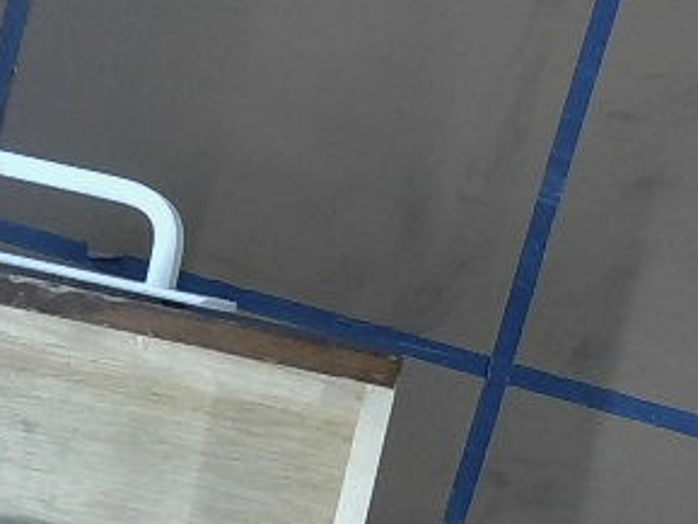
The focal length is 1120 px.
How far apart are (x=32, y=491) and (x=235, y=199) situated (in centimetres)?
16.4

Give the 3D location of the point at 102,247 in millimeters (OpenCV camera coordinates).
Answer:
(-109, -6, 506)

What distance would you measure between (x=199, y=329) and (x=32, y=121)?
0.222 metres

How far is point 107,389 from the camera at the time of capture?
392 millimetres

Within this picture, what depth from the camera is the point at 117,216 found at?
0.504m

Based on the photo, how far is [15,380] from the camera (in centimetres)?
39.4

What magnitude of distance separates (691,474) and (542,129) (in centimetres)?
16.8

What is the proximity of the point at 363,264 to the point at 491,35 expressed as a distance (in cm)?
11.3

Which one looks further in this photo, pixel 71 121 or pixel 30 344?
pixel 71 121

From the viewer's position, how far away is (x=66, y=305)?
32.4cm

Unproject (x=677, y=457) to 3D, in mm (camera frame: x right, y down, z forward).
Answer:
(147, 88, 489)

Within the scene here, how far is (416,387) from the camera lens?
0.497 m

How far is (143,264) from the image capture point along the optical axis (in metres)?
0.505

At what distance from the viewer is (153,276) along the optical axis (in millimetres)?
352

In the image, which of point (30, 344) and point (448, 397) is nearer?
point (30, 344)

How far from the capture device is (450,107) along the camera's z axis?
0.489 m

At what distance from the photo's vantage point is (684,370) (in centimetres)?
48.7

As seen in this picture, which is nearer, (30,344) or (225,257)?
(30,344)

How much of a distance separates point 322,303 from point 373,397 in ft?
0.538

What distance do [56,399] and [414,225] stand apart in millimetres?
177

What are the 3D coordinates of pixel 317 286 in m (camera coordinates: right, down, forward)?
(-0.014, 0.011, 0.498)
